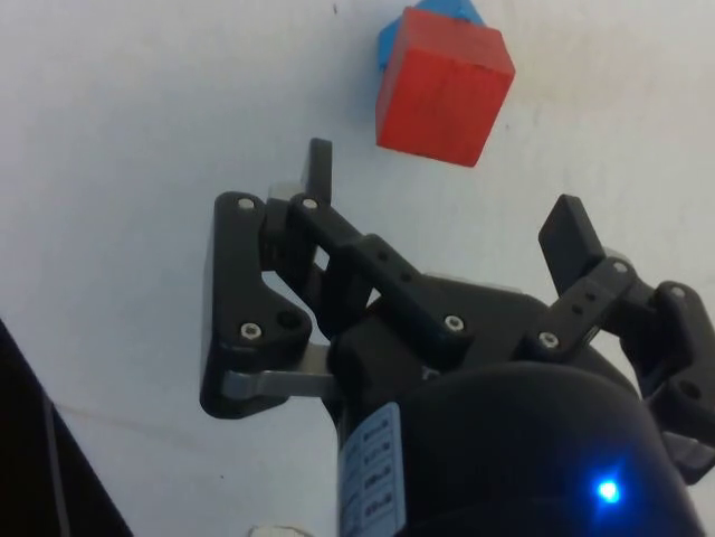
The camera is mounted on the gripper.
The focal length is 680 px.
[request] I need to know: is the red cube located at (444, 85) over 60 cm from the camera?
[reply] No
[request] Can you tell me whether the spot at pixel (67, 75) or the spot at pixel (146, 459) is closer to the camera?
[reply] The spot at pixel (67, 75)
[request] Is the spot at pixel (292, 38) less than 80 cm out from the lens?
[reply] Yes
